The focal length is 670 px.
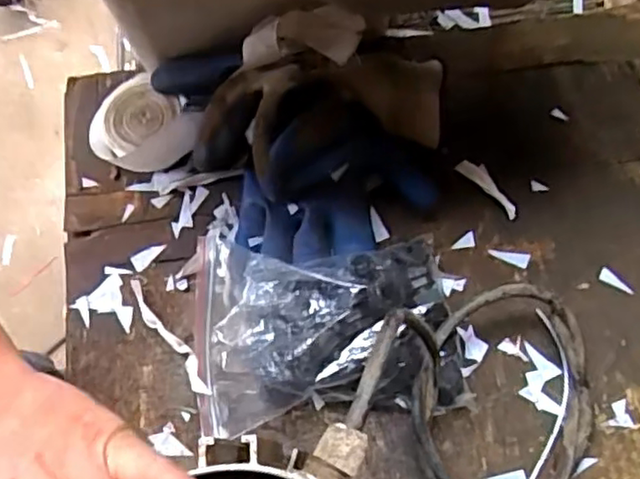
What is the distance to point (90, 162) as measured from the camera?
46.4cm

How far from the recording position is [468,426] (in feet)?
1.35

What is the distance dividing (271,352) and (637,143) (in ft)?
0.93

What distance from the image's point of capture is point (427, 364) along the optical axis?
1.278 feet

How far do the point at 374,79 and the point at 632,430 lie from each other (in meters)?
0.27

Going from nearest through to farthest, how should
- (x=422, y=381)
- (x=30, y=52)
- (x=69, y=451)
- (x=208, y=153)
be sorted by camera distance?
(x=69, y=451), (x=422, y=381), (x=208, y=153), (x=30, y=52)

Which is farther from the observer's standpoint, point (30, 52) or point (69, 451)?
point (30, 52)

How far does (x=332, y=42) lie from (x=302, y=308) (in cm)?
16.3

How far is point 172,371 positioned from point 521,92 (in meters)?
0.30

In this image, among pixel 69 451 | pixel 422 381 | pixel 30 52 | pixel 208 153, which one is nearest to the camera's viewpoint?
pixel 69 451

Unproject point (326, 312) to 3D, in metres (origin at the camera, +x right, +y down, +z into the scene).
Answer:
(0.004, 0.043, 0.389)

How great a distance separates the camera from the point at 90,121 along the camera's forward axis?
0.46 m

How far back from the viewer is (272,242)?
0.44 metres

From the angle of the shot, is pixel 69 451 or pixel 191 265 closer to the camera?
pixel 69 451

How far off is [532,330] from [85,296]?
0.29 m

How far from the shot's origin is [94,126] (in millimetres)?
451

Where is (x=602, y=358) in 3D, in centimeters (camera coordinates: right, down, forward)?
(17.7, 7.5, 41.7)

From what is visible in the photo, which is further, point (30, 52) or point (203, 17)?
point (30, 52)

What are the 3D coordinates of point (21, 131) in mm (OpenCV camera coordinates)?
(-634, -229, 1417)

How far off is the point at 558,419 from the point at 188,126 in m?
0.30

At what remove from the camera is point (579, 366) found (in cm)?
40.2

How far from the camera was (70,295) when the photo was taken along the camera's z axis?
0.44 m

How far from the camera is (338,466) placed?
254 mm
